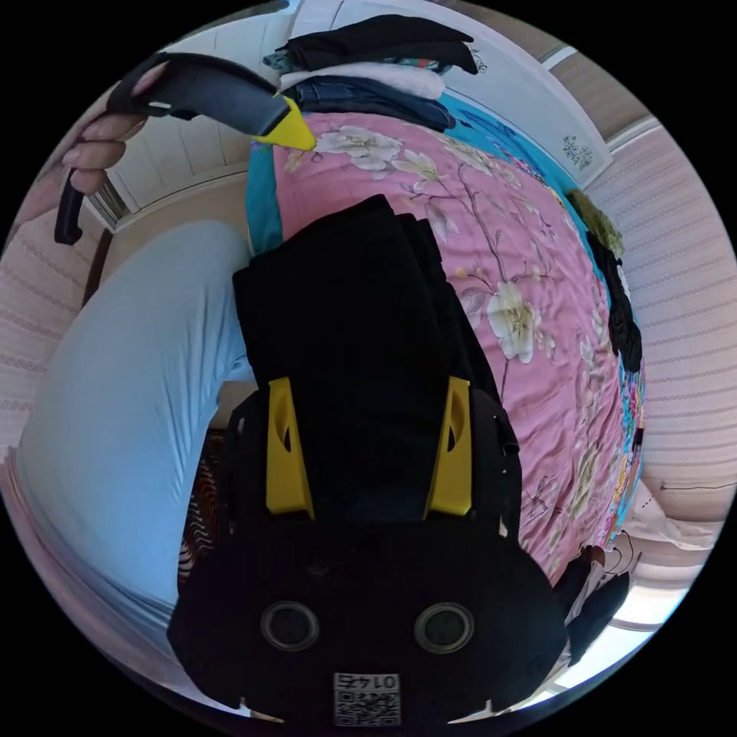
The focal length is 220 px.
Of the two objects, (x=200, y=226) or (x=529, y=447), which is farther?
(x=529, y=447)

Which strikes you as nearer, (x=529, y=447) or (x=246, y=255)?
(x=246, y=255)

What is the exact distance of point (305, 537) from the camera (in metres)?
0.045

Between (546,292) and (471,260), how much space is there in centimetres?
16.5

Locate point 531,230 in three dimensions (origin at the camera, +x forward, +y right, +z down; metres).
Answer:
(0.274, 0.296, -0.266)

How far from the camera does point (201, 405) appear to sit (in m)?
0.169

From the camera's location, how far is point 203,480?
0.291 meters

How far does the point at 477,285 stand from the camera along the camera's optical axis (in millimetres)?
210

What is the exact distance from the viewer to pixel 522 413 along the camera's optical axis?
0.217 meters

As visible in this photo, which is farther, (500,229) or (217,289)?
(500,229)

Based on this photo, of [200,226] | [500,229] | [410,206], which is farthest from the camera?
[500,229]

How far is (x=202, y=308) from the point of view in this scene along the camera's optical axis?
151 mm

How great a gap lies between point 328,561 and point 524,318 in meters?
0.299

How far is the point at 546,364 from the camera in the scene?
239mm

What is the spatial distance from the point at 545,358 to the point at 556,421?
0.103m

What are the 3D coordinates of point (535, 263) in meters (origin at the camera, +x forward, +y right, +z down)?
(0.252, 0.260, -0.177)

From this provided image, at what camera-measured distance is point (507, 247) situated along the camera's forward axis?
231 mm

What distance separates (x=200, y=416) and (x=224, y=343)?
7.6 cm

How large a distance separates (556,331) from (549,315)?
0.030 m

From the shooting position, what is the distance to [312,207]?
0.556 ft

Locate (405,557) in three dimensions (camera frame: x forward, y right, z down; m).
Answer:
(0.041, 0.009, 0.044)

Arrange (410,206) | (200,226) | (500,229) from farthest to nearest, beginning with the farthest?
(500,229), (410,206), (200,226)

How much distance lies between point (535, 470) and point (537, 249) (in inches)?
13.92
